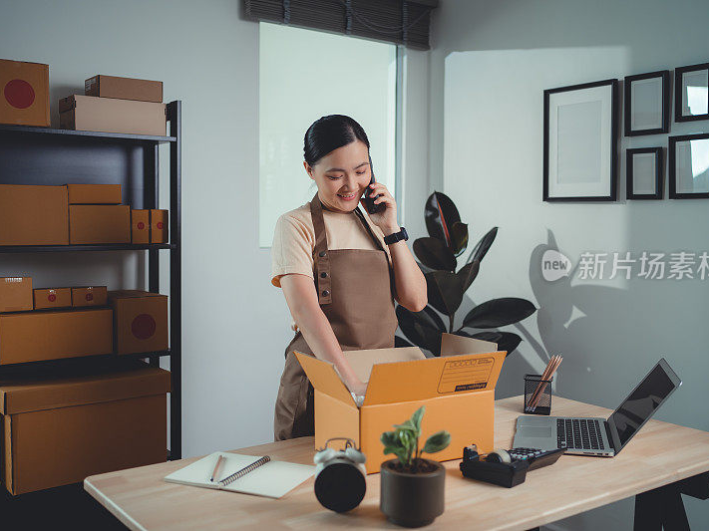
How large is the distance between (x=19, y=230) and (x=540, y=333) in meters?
2.38

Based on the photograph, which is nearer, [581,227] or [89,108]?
[89,108]

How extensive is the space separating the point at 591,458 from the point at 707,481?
0.36 meters

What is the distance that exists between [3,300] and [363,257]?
4.79 ft

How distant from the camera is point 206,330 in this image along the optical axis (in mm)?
3452

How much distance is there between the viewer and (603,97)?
312 centimetres

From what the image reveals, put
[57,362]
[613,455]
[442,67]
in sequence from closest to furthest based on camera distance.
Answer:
[613,455] < [57,362] < [442,67]

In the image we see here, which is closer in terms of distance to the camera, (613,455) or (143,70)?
(613,455)

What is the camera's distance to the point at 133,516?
1.38 m

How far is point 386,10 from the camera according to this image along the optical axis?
155 inches

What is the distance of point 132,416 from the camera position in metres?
2.84

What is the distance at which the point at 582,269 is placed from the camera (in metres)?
3.24

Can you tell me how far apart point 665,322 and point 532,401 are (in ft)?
3.44

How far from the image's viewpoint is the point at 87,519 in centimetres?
297

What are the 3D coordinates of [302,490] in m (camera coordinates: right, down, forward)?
(-0.11, 0.49, 1.52)

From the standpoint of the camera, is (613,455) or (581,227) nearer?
(613,455)

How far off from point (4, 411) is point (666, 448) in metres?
2.22

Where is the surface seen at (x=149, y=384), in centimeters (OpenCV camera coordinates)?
(-84, 49, 287)

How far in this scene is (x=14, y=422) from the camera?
2.56 m

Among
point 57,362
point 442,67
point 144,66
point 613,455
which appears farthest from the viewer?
point 442,67

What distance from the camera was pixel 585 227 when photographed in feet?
10.6

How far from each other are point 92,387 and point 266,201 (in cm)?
136

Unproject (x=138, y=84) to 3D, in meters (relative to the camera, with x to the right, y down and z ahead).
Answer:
(-0.89, -0.75, 2.86)
